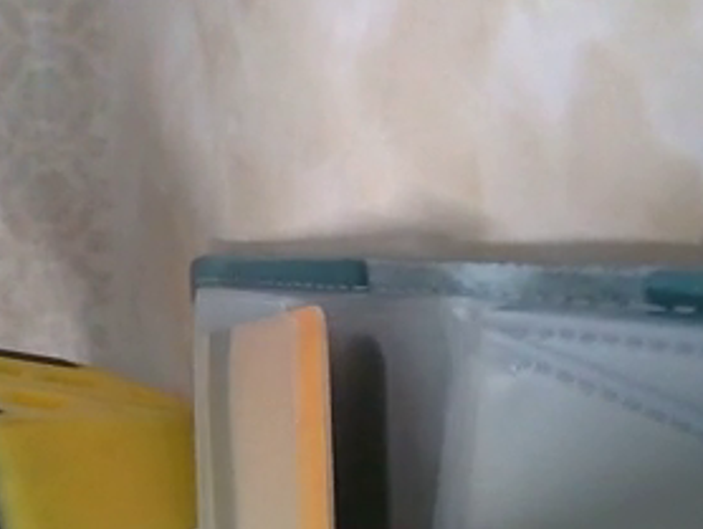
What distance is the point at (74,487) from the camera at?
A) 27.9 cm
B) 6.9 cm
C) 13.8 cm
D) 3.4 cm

C) 13.8 cm

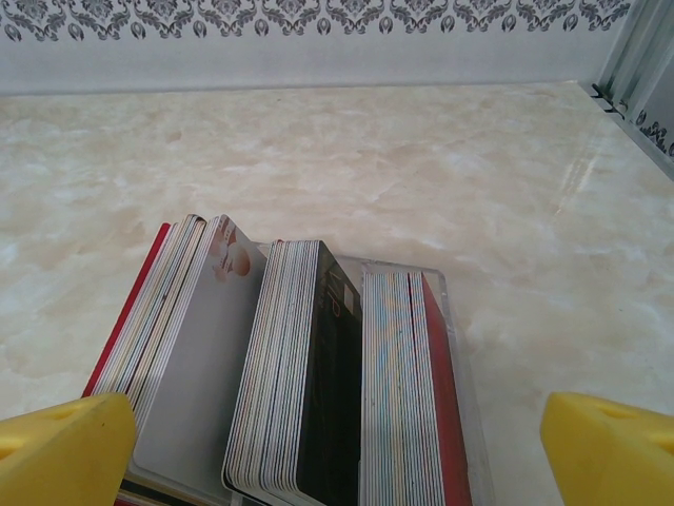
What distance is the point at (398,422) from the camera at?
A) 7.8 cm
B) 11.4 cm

B) 11.4 cm

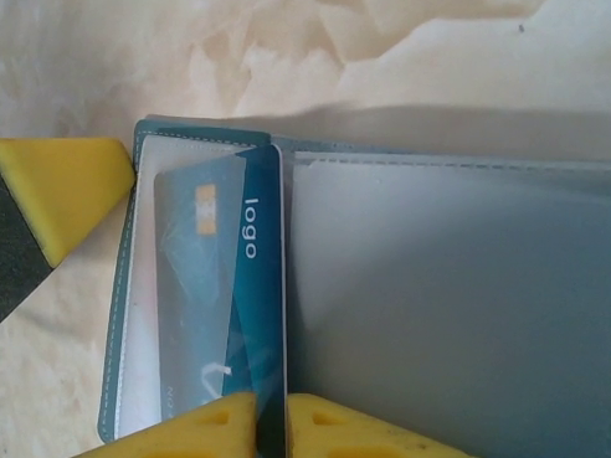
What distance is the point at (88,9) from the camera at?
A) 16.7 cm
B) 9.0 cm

A) 16.7 cm

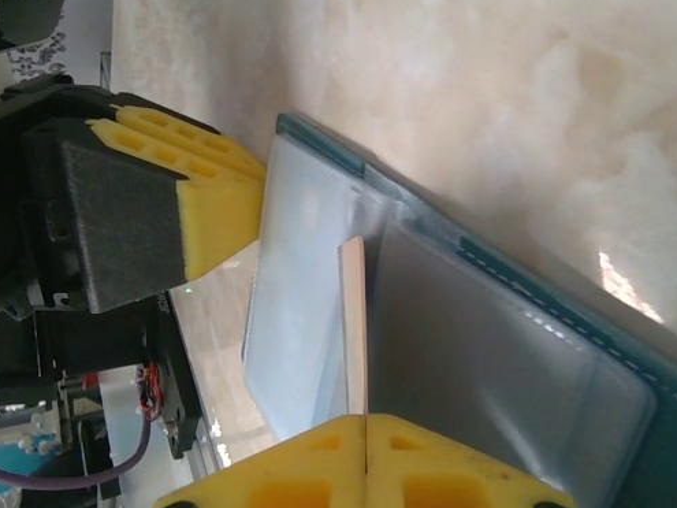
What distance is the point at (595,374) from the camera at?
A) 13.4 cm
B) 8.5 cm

B) 8.5 cm

